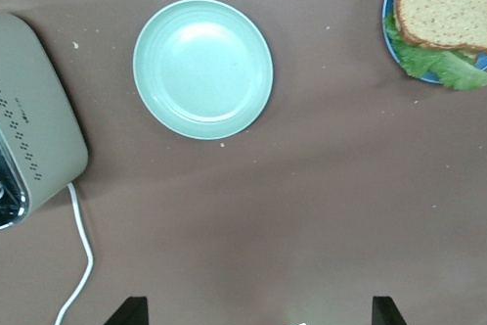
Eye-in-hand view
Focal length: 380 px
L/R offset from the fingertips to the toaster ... Left: 29.9 cm
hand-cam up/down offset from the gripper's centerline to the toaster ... Up: 5.6 cm
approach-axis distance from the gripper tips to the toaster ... 28.8 cm
